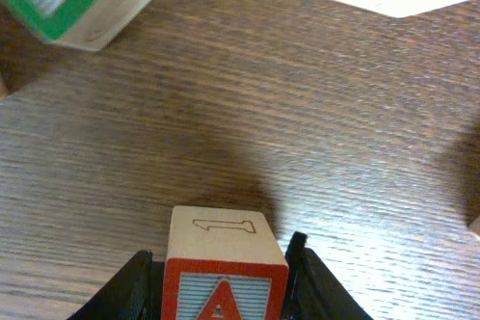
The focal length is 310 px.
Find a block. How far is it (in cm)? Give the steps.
Pixel: (225, 265)
Endpoints: (164, 266), (287, 275)
Size in the image = √((287 − 164)² + (275 − 266)²) = 123 px
Physical size ≈ 2.9 cm
Depth = focal length × physical size / size in the image = 310 × 2.9 / 123 = 7.3 cm
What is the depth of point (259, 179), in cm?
10.2
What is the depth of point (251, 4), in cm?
8.9
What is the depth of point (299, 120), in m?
0.098
